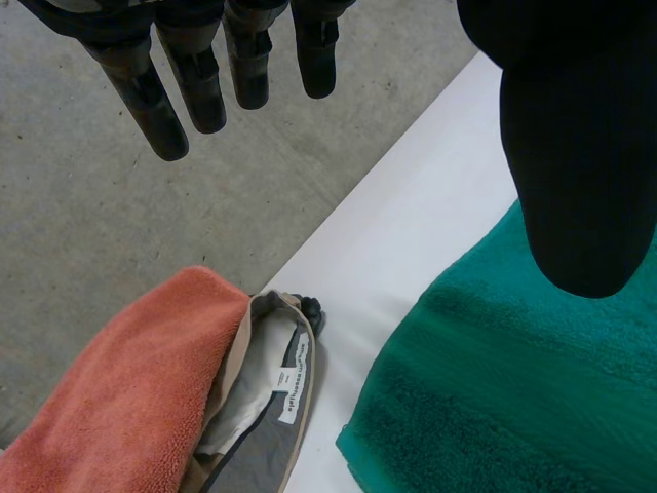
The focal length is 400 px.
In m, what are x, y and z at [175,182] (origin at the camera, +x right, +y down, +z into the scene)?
(-0.224, -0.098, 0.583)

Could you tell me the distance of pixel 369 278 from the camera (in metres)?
0.390

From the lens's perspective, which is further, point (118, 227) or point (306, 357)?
point (118, 227)

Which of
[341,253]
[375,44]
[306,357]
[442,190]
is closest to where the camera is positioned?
[306,357]

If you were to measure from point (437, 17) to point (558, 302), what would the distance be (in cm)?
66.7

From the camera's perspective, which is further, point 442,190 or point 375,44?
point 375,44

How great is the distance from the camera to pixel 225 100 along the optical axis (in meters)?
0.595

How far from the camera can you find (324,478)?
247 millimetres

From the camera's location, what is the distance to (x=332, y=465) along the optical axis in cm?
25.0

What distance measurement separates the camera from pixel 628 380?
0.538ft

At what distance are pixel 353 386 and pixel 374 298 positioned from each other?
3.57 inches

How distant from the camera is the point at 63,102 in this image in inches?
20.64

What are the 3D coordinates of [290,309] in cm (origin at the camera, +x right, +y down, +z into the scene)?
(-3.4, 5.1, 34.7)

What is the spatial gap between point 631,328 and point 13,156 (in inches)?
25.68

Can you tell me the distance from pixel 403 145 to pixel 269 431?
496mm

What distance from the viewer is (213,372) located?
0.308 metres

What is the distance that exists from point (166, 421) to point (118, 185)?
0.407 meters

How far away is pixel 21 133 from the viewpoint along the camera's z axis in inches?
20.14

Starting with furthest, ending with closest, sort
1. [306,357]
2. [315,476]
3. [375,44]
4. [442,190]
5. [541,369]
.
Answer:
[375,44], [442,190], [306,357], [315,476], [541,369]

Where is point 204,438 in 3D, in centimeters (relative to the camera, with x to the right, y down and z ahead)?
(-9.3, 14.0, 29.9)

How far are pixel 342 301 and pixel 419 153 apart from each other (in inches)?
10.63

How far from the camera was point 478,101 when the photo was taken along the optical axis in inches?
21.15

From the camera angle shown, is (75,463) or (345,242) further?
(345,242)
